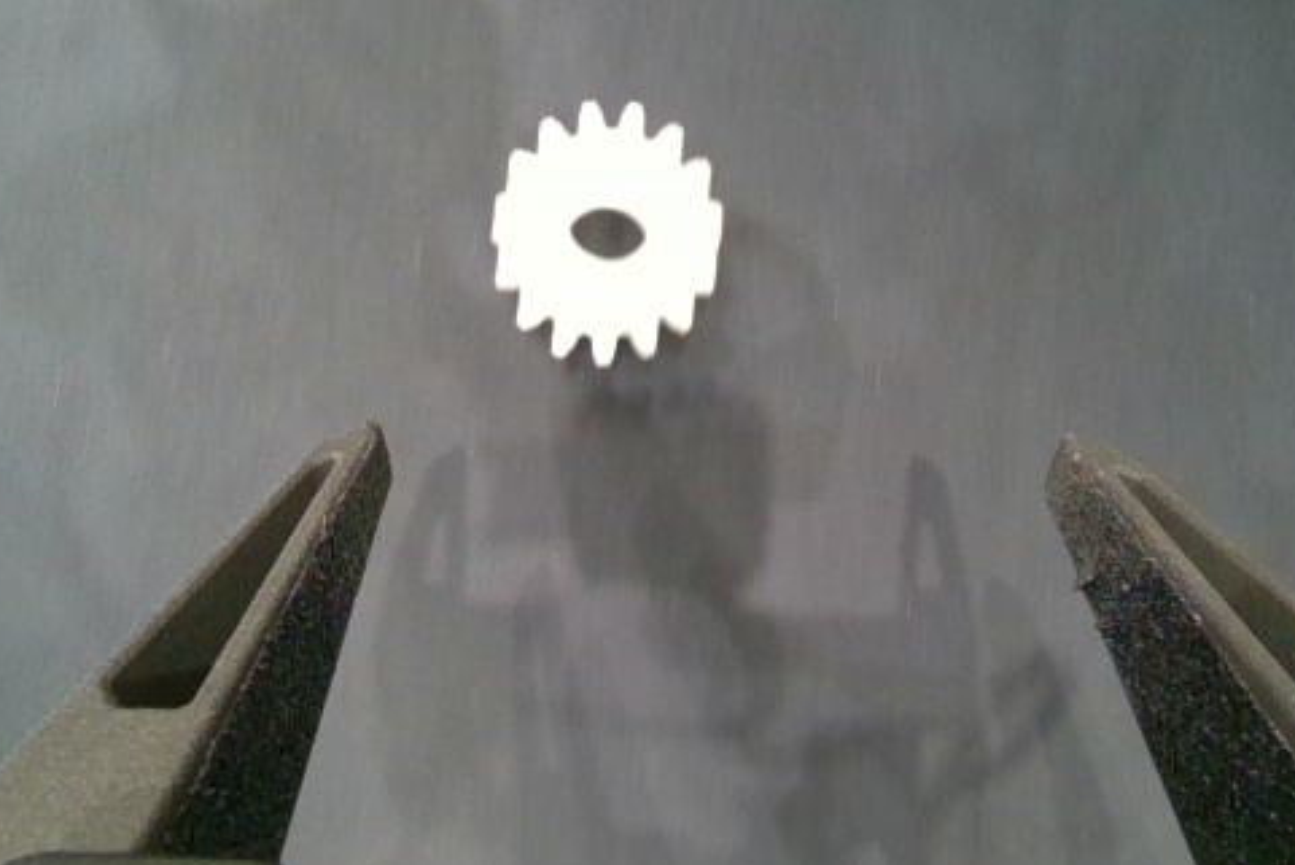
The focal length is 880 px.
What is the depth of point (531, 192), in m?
0.161
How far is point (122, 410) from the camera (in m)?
0.180
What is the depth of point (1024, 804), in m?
0.200
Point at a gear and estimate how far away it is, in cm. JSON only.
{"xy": [607, 173], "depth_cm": 16.1}
